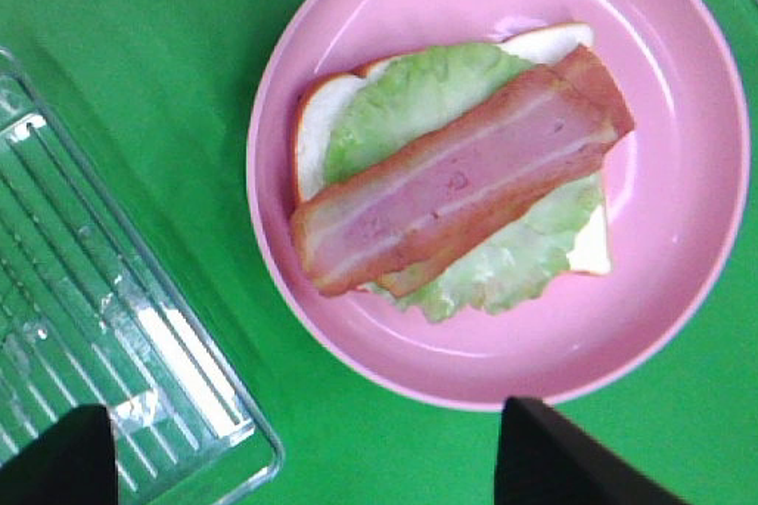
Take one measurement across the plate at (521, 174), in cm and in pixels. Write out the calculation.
True size ~ 20.9 cm
Opposite edges: (248, 174), (746, 174)
Size in the image = 746 - 248 = 498 px
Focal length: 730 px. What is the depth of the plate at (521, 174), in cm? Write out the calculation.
Depth = focal length * true size / size in the image = 730 * 20.9 / 498 = 30.6 cm
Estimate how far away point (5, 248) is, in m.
0.320
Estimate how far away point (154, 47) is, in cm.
31.7
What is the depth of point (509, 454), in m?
0.114
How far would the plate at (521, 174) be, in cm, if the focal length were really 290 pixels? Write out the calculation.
Depth = focal length * true size / size in the image = 290 * 20.9 / 498 = 12.2 cm
